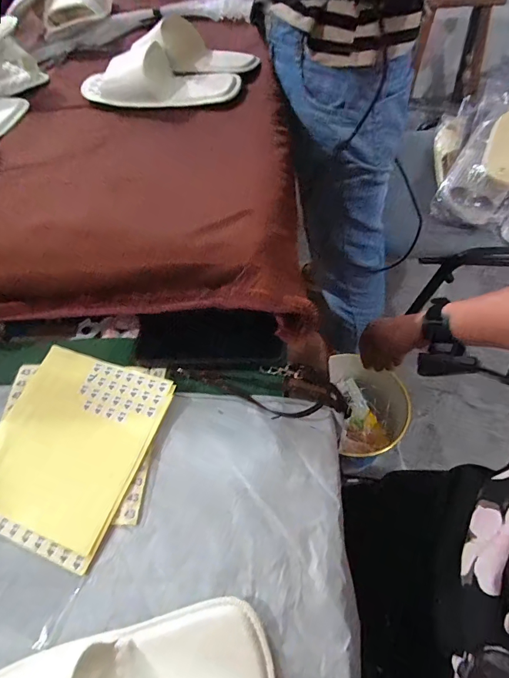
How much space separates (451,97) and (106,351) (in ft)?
7.566

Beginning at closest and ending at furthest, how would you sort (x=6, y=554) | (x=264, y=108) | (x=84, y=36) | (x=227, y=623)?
(x=227, y=623) < (x=6, y=554) < (x=264, y=108) < (x=84, y=36)

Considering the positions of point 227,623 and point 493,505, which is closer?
point 227,623

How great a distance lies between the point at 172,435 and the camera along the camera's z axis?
15.24 inches

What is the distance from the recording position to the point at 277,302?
372 millimetres

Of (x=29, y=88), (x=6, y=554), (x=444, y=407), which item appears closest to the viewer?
(x=6, y=554)

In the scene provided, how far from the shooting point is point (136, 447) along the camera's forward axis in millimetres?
380

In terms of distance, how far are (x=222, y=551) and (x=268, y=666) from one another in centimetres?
8.4

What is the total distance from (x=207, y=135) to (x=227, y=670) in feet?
1.862

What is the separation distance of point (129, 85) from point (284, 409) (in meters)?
0.507

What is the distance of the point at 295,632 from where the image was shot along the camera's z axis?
29.7 cm

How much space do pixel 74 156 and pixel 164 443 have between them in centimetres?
39.4

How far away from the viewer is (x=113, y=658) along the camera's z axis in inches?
11.15

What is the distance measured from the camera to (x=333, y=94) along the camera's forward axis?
53.0 cm

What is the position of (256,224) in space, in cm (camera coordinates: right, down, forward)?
(0.2, -12.1, 41.0)

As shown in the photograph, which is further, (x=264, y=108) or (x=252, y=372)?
(x=264, y=108)

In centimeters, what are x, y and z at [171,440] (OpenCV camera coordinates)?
(-8.2, 10.1, 38.5)

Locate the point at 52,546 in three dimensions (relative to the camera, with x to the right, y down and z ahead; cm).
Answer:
(-17.7, 18.1, 33.9)

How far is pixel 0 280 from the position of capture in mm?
419

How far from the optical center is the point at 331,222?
725 mm

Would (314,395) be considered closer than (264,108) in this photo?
Yes

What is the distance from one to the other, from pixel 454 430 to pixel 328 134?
33.46 inches

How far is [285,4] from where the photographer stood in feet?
1.686
